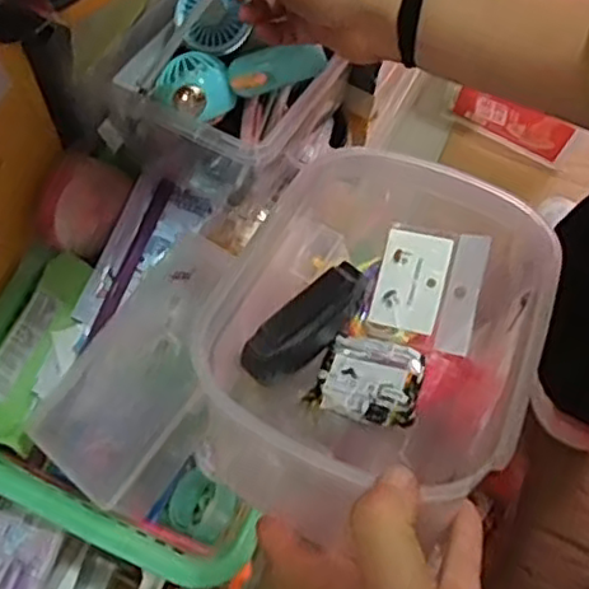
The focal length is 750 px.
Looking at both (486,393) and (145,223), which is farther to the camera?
(145,223)

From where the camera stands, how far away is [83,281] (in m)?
0.574

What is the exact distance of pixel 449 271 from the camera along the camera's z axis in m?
0.449

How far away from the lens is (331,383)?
0.428 metres

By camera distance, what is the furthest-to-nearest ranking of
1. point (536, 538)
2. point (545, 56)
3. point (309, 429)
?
point (536, 538), point (309, 429), point (545, 56)

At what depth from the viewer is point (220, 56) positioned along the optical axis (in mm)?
526

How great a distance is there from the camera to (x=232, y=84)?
49.7 cm

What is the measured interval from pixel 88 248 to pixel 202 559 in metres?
0.231

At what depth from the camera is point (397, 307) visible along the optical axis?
1.496 feet

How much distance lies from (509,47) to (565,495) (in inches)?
21.13

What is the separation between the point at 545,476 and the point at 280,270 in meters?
0.456

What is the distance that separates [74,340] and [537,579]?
476 mm

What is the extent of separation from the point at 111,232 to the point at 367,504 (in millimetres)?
362

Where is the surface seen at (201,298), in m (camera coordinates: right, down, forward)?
(-0.070, 0.001, 0.577)

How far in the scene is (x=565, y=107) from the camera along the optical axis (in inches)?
14.69

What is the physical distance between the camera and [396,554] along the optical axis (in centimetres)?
27.9

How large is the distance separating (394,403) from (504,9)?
0.703 feet

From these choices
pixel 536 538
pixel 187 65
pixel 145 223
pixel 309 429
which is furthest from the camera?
pixel 536 538

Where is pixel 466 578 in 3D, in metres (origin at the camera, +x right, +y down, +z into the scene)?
(0.075, 0.122, 0.358)

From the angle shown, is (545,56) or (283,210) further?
(283,210)

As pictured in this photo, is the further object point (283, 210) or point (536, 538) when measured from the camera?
point (536, 538)

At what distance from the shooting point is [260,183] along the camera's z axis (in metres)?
0.548

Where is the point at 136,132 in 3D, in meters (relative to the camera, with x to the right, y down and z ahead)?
(-0.124, -0.127, 0.576)
